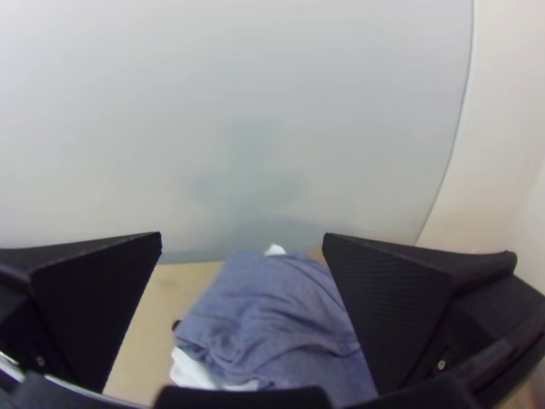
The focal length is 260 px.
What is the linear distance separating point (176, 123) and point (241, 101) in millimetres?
93

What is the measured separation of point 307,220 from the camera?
1.607ft

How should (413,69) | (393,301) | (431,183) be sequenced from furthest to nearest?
1. (431,183)
2. (413,69)
3. (393,301)

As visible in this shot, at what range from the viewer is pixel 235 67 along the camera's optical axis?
29.1 centimetres

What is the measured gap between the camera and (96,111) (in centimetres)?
27.8

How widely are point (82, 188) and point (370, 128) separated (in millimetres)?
485

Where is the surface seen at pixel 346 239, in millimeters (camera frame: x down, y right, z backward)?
(13, 27, -91)

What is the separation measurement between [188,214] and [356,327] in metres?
0.377

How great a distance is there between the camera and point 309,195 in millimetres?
453

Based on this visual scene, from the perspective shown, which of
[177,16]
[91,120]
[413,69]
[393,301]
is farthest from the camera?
[413,69]

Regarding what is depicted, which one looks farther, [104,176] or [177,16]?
[104,176]

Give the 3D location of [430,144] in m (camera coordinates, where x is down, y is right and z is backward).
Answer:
(-0.110, 0.323, -0.447)

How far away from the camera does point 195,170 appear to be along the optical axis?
372mm

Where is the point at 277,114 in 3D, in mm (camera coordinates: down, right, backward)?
(-124, 8, -346)

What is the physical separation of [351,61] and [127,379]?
530mm

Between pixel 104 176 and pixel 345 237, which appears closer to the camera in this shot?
pixel 345 237

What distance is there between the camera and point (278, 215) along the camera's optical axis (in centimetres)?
46.5

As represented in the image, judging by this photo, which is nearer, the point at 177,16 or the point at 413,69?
the point at 177,16

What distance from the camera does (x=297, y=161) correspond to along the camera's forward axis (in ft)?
1.323

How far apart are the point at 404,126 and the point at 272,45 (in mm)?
273

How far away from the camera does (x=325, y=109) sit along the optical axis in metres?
0.356

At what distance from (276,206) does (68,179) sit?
36.0 centimetres

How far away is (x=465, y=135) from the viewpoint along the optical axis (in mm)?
444
